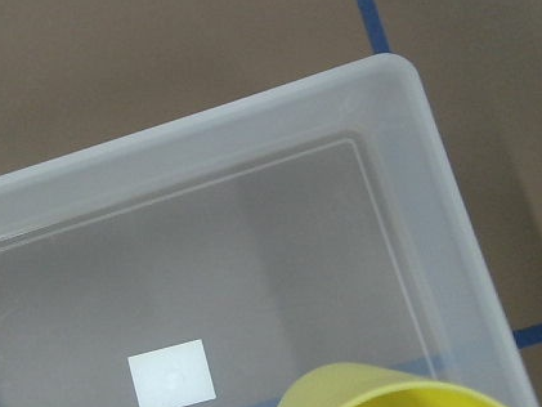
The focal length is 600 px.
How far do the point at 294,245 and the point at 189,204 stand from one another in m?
0.07

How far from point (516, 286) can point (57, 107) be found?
29.6 centimetres

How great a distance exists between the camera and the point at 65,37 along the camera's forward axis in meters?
0.37

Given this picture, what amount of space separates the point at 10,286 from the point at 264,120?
184 mm

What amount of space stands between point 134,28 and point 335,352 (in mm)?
232

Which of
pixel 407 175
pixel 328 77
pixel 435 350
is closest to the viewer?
pixel 328 77

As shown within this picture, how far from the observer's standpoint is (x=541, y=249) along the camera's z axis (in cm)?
35.8

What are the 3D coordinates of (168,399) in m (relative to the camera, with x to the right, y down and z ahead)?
(-0.060, 0.115, 0.348)

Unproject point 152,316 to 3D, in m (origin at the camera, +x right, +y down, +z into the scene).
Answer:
(-0.071, 0.067, 0.353)

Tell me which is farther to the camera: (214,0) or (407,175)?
(214,0)

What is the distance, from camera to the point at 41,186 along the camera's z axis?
290 millimetres

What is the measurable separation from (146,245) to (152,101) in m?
0.09

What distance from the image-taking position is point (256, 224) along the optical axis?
0.36 meters

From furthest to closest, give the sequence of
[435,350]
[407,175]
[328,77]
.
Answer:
[435,350] → [407,175] → [328,77]

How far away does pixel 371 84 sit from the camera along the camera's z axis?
1.002ft

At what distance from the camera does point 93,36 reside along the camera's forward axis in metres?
0.37

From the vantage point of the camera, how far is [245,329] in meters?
0.35

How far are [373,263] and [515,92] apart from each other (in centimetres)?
13.3

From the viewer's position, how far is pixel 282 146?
1.188 ft

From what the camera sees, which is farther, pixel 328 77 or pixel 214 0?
pixel 214 0

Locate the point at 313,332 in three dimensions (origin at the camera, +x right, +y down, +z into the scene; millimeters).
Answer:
(25, 76, 352)

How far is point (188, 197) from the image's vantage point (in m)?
0.36
